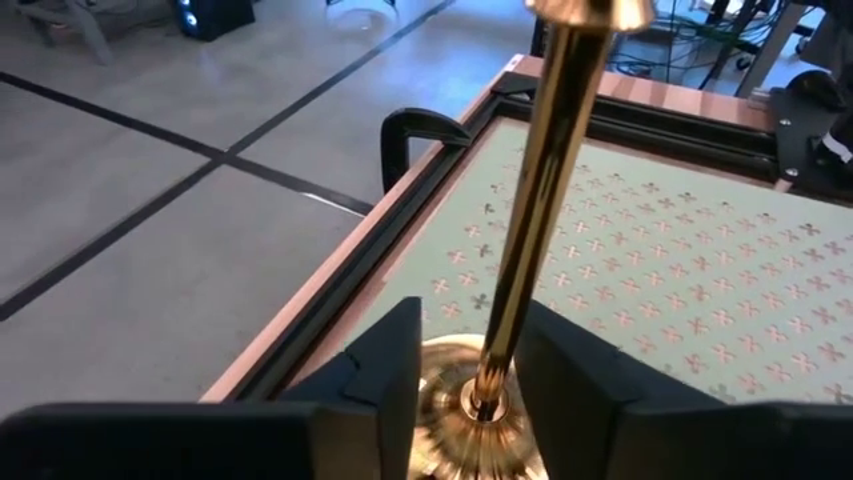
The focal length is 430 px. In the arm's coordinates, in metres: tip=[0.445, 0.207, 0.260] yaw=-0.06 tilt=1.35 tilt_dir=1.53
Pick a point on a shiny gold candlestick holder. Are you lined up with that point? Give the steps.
Shiny gold candlestick holder: pixel (533, 227)
Spot straight below the gripper: (470, 379)
Offset right in the picture ~ 0.009 m
Offset up in the picture ~ -0.022 m (measured parallel to the ground, though from here the point appears above the landing spot)
Picture right, in the arm's axes = (cos(yaw), sin(yaw)) = (cos(-0.06), sin(-0.06)) = (0.998, -0.060)
Picture up, in the arm's axes = (-sin(yaw), cos(yaw)) = (0.060, 0.998)
Move = offset right * picture right + offset up * picture up = 0.009 * (0.998, -0.060) + (-0.022) * (0.060, 0.998) = (0.008, -0.022) m
New position = tip + move = (0.445, 0.207) + (0.008, -0.022) = (0.453, 0.185) m
Distance to move = sqrt(0.008**2 + (-0.022)**2) = 0.023 m
Lined up (within 0.02 m)? 0.023 >= 0.02, so no
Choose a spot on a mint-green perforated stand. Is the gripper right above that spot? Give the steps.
Mint-green perforated stand: pixel (693, 254)
Spot straight below the gripper: (470, 379)
Offset right in the picture ~ 0.094 m
Offset up in the picture ~ 0.063 m
Picture right, in the arm's axes = (cos(yaw), sin(yaw)) = (cos(-0.06), sin(-0.06)) = (0.998, -0.060)
Picture up, in the arm's axes = (-sin(yaw), cos(yaw)) = (0.060, 0.998)
Move = offset right * picture right + offset up * picture up = 0.094 * (0.998, -0.060) + 0.063 * (0.060, 0.998) = (0.098, 0.057) m
New position = tip + move = (0.445, 0.207) + (0.098, 0.057) = (0.543, 0.264) m
Distance to move = sqrt(0.098**2 + 0.057**2) = 0.113 m
Lined up (within 0.02 m)? 0.113 >= 0.02, so no
